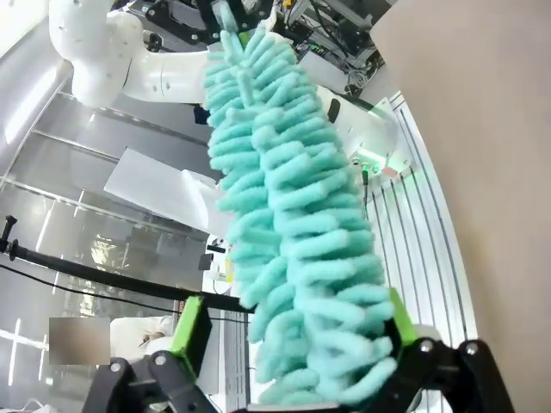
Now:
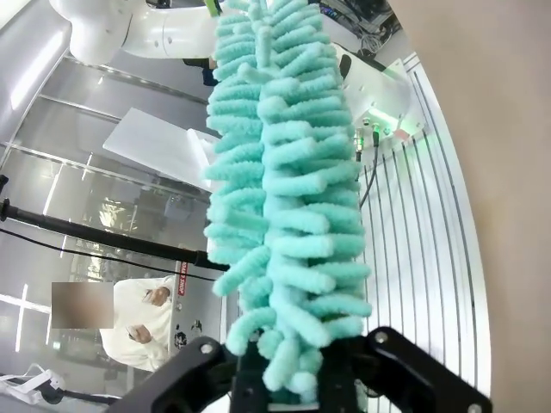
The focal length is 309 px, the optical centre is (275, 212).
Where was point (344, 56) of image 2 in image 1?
[334, 100]
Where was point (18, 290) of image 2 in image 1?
[11, 324]
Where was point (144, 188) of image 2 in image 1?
[136, 225]
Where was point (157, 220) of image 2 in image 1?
[149, 258]
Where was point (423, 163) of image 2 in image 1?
[411, 198]
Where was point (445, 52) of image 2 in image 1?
[428, 92]
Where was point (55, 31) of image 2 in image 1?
[49, 66]
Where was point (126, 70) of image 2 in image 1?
[119, 109]
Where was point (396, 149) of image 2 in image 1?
[385, 186]
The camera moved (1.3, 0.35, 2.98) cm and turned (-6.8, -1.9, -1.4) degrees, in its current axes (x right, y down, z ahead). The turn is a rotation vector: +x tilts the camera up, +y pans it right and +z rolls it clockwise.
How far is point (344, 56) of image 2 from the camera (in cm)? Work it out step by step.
In image 1: (334, 100)
Lens distortion: too large to triangulate
Depth by eye ≈ 54.2 cm
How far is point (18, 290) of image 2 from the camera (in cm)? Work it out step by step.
In image 1: (11, 324)
Lens distortion: too large to triangulate
Depth by eye ≈ 201.3 cm
